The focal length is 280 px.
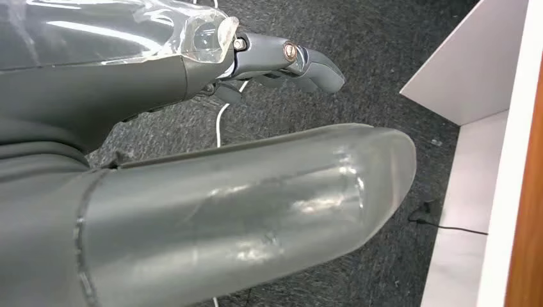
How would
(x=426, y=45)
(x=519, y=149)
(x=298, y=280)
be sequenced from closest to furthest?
1. (x=519, y=149)
2. (x=298, y=280)
3. (x=426, y=45)

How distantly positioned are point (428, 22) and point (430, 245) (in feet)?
2.87

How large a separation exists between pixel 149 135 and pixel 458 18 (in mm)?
1312

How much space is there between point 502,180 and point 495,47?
717mm

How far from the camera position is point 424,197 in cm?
94.9

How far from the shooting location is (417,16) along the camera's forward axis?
3.608 feet

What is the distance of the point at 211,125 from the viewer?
0.84 metres

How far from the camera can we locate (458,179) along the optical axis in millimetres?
938

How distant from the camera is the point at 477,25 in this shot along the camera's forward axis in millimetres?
677

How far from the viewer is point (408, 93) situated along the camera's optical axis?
100.8 cm

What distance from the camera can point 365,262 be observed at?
0.85 m

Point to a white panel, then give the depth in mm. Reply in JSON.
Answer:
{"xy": [467, 71], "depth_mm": 810}

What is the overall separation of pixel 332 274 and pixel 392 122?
0.56 metres

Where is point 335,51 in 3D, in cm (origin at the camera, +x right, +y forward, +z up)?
(22.1, 97.7, 37.2)

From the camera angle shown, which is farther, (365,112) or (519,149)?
(365,112)

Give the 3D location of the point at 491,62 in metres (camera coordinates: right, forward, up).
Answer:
(0.604, 0.754, 0.260)

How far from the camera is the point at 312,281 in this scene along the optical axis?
0.80 meters

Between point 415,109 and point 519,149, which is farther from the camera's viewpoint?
point 415,109
